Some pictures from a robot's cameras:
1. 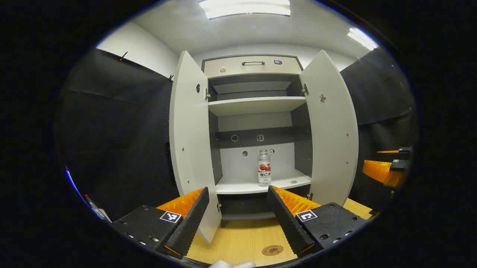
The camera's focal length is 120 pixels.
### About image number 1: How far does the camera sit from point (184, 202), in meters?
Around 0.102 m.

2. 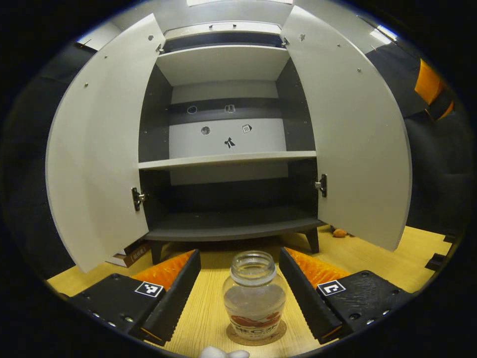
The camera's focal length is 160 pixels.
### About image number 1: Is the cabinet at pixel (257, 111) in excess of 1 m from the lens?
Nope.

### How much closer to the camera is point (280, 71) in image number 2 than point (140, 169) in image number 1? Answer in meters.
0.109 m.

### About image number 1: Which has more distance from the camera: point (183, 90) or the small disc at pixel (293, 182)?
The small disc at pixel (293, 182).

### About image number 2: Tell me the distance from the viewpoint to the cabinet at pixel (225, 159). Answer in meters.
Around 0.333 m.

